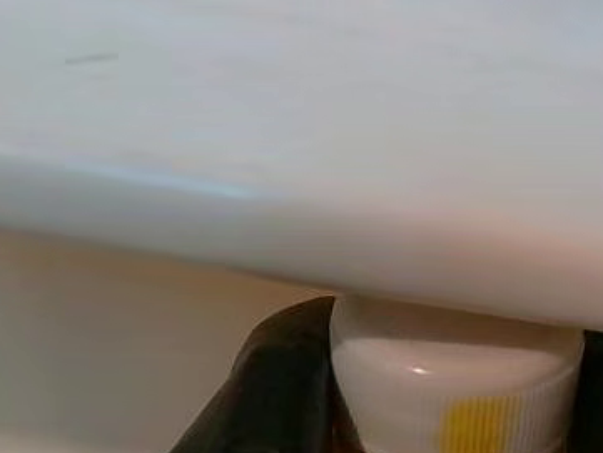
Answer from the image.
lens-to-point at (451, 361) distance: 0.066 meters
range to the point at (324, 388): 0.071 meters
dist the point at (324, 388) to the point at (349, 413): 0.004 meters
